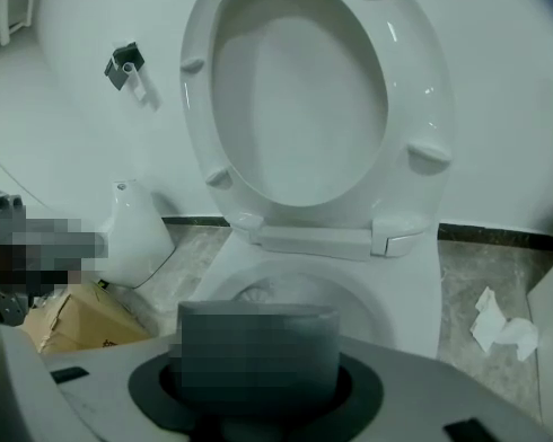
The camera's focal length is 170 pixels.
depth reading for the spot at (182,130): 661 millimetres
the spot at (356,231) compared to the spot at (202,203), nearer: the spot at (356,231)
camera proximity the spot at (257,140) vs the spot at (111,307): the spot at (257,140)
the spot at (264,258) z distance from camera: 286 millimetres
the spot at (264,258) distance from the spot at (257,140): 196 millimetres
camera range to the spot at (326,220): 229 millimetres
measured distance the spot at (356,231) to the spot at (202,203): 963 millimetres
